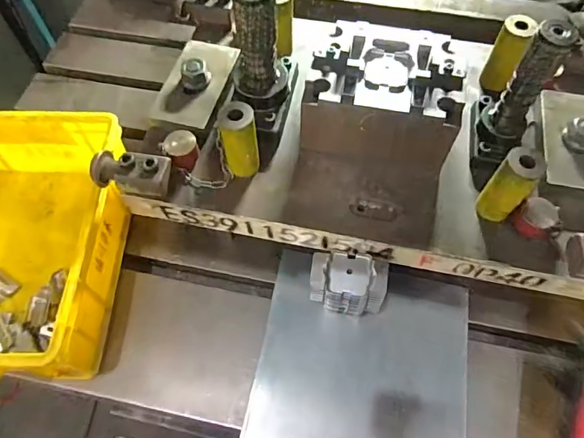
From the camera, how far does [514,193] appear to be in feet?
1.58

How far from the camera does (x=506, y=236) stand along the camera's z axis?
0.54 meters

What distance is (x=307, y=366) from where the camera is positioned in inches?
23.34

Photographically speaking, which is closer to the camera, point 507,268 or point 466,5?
point 507,268

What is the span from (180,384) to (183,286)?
12.8 centimetres

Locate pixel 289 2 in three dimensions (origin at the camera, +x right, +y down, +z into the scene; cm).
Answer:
(-0.4, -28.7, 59.7)

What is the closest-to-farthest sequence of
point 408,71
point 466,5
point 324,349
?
point 408,71 → point 324,349 → point 466,5

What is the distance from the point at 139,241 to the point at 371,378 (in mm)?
385

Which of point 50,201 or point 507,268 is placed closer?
point 507,268

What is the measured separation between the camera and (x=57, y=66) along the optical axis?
859mm

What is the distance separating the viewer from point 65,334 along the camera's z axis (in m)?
0.49

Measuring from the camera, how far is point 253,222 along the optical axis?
1.817ft

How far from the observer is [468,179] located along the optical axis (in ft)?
1.87

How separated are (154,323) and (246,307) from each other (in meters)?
0.13

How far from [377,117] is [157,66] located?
551 mm

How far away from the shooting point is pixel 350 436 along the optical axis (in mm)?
554

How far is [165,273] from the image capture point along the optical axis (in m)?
0.70

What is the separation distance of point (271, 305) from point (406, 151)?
0.889 feet

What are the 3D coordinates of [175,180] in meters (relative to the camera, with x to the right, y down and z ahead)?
(-0.146, -0.049, 0.568)

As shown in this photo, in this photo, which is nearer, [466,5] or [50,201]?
[50,201]

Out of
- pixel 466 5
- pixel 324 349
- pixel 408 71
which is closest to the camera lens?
pixel 408 71

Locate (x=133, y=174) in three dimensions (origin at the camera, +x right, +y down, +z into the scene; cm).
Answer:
(-18.6, -5.3, 53.3)

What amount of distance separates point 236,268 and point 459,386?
0.34m
